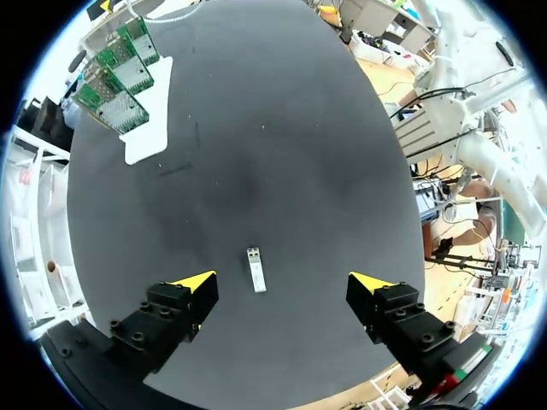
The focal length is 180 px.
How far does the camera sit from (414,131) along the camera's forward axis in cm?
48.6

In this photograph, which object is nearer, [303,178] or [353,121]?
[303,178]

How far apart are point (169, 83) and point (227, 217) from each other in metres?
0.267

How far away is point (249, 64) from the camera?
23.4 cm

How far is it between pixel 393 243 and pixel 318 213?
0.138 metres

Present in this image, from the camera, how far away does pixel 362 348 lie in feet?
0.711

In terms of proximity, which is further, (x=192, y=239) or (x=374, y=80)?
(x=374, y=80)

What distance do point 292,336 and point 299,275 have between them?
0.317 feet

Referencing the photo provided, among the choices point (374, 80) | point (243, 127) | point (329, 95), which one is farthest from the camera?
point (374, 80)

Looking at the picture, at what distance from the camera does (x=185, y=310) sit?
64 mm

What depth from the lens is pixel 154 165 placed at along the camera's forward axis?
202 millimetres

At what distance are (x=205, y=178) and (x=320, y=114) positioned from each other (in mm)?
188

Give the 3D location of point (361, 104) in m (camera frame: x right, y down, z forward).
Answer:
(0.139, -0.184, 0.256)

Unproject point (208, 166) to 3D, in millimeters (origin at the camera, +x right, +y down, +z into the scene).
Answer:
(-94, -54, 213)

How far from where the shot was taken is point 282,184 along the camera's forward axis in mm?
224

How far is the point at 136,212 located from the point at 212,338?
0.682ft

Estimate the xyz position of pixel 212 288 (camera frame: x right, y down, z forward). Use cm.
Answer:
(-4.2, 4.8, 9.6)

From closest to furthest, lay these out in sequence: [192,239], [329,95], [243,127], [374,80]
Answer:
[192,239] → [243,127] → [329,95] → [374,80]

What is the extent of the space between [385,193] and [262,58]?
1.030 ft

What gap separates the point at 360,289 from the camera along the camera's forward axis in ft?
0.284

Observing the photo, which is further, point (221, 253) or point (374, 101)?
point (374, 101)

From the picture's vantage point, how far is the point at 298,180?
0.227m

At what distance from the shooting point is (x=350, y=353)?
21.3cm
